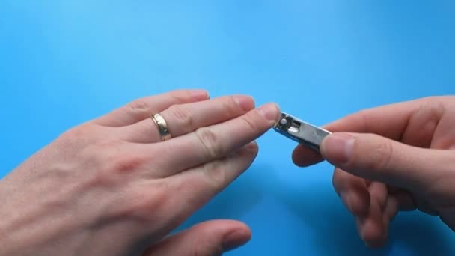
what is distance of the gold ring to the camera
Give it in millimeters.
331 millimetres
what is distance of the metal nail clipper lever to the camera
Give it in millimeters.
338 millimetres
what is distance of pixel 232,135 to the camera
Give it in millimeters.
326 millimetres
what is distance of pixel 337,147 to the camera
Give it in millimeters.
304 millimetres
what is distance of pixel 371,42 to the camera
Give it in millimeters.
431 millimetres
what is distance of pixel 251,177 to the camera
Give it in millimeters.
382 millimetres
